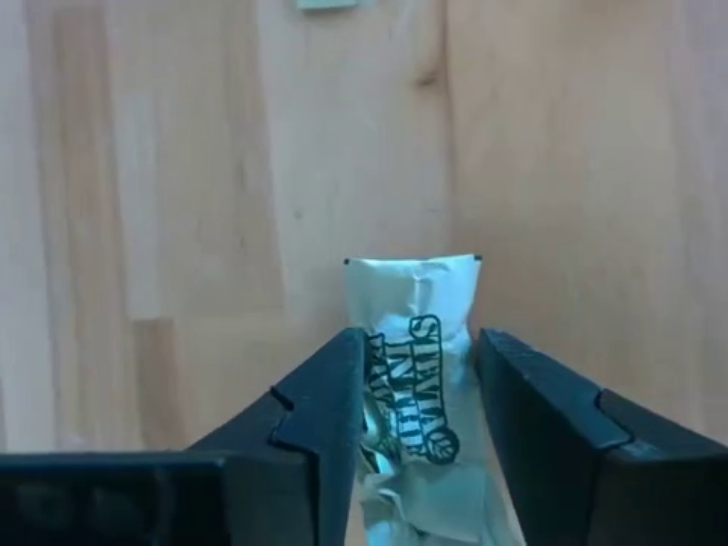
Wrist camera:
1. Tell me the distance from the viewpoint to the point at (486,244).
Approximately 106mm.
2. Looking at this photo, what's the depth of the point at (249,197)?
It's roughly 119mm from the lens.
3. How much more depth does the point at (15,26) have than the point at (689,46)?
The gap is 40mm.
